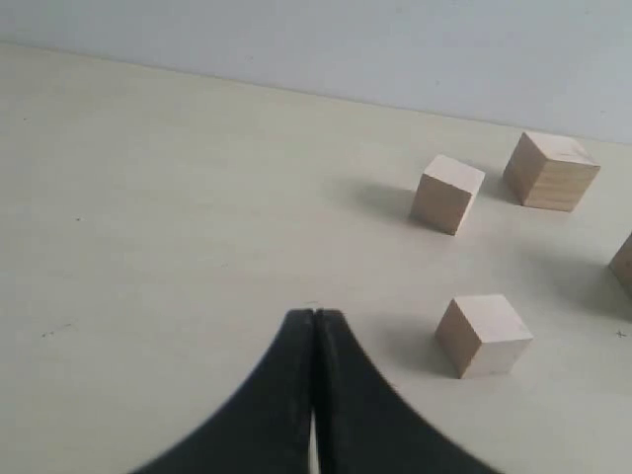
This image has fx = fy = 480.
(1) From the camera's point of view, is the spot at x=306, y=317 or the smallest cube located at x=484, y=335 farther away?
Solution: smallest cube located at x=484, y=335
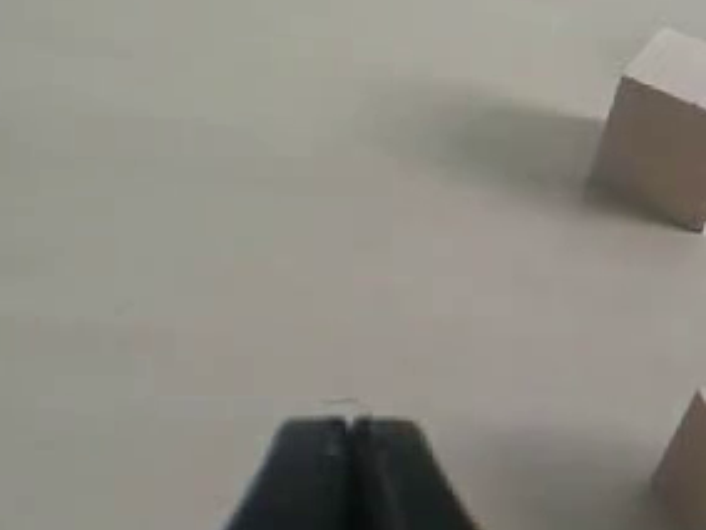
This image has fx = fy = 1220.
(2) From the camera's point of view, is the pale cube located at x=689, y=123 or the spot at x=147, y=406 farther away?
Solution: pale cube located at x=689, y=123
